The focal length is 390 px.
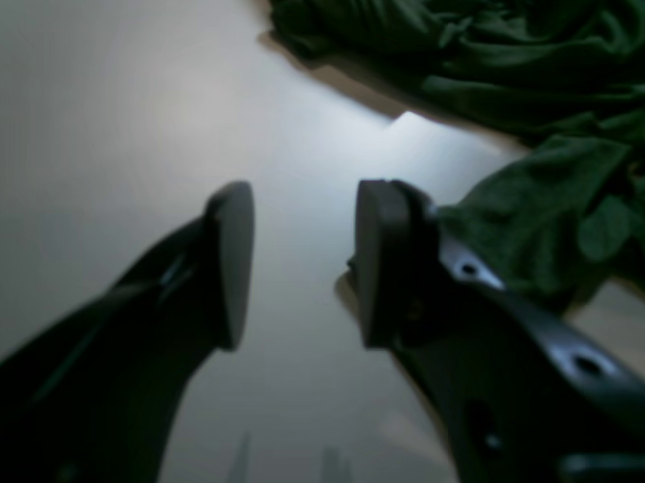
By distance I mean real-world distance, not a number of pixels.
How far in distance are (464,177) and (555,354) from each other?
20.6 cm

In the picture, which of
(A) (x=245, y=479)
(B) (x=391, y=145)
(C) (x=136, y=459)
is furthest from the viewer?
(B) (x=391, y=145)

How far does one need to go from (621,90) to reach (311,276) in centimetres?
26.2

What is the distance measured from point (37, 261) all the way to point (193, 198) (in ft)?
0.243

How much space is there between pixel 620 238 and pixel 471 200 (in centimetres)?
8.7

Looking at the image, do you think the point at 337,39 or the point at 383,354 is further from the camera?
the point at 337,39

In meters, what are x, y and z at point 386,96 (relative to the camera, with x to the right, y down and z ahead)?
(0.043, -0.098, 0.263)

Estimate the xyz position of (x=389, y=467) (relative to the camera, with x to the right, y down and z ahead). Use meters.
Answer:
(0.029, 0.098, 0.167)

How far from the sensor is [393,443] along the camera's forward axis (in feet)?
0.562

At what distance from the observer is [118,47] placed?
0.759 feet

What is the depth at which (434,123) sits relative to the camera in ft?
0.862

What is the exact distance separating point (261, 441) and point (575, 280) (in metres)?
0.188

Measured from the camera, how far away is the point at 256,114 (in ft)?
0.764

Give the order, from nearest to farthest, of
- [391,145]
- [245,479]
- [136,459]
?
[136,459]
[245,479]
[391,145]

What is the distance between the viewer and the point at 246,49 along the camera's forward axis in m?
0.254

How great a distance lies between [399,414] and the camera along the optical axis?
177 millimetres

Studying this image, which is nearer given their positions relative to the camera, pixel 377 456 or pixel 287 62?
pixel 377 456

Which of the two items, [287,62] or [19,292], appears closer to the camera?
[19,292]

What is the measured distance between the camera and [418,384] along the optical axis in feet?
0.608

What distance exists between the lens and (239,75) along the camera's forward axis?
0.243 m

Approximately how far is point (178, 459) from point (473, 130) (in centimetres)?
25.6

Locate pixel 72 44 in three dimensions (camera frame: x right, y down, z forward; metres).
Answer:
(-0.146, -0.115, 0.224)

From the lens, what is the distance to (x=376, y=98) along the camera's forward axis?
261 millimetres
